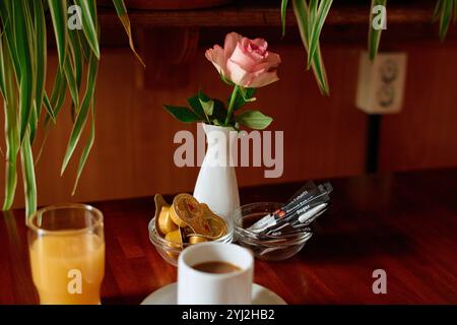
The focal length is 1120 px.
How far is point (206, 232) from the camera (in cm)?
129.8
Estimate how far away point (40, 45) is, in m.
1.31
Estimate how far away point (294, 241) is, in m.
1.32
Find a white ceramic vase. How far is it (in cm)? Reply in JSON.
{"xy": [218, 173], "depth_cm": 134.4}
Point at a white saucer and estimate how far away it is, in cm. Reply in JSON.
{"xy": [173, 289], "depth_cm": 122.2}
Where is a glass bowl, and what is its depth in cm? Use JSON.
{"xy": [177, 248], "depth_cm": 127.9}
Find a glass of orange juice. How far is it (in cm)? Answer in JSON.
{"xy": [67, 254], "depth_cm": 115.3}
